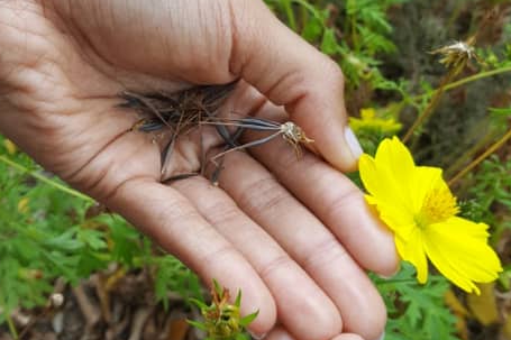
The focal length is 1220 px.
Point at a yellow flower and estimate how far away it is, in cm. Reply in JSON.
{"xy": [426, 218], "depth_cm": 34.2}
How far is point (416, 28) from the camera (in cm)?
49.3
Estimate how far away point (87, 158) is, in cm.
36.1
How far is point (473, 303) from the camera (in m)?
0.447
